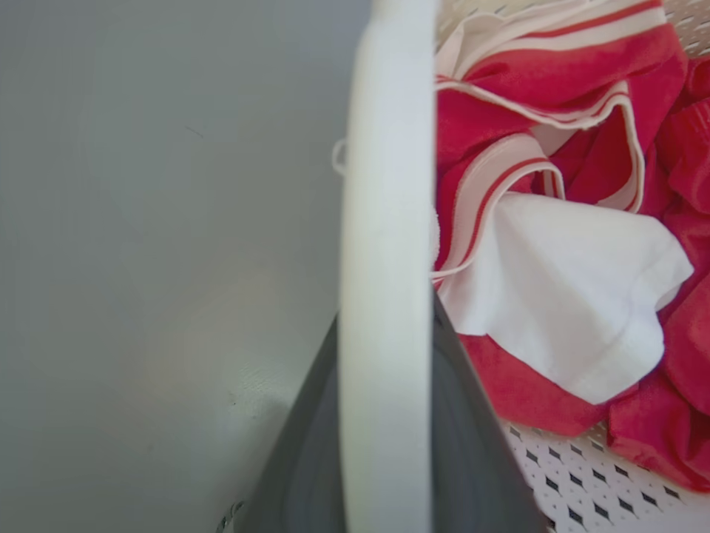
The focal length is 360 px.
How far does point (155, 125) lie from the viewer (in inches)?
7.45

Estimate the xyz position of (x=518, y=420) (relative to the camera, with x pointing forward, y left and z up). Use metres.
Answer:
(0.158, -0.073, -0.069)

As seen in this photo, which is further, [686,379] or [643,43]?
[686,379]

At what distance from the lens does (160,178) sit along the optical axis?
0.20 m

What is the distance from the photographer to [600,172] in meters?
0.14

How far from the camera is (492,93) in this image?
0.361ft

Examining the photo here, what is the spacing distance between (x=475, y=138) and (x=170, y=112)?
15.5 centimetres

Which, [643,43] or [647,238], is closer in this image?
[643,43]

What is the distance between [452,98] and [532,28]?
0.103 feet

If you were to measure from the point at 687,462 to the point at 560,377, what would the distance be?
0.181 ft

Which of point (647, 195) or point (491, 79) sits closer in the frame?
point (491, 79)

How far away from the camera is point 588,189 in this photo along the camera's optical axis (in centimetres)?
14.8

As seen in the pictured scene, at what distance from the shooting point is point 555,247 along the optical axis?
0.405ft

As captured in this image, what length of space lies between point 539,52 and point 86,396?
0.28 m

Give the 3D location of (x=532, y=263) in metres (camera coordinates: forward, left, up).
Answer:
(0.127, -0.064, 0.001)

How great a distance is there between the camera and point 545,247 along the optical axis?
0.405 feet

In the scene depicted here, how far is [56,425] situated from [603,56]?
1.045ft

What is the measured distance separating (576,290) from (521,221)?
0.105 feet

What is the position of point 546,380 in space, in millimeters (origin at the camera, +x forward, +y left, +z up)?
(145, -79, -47)

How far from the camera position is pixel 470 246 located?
120 mm

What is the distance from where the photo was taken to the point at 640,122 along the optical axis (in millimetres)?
121
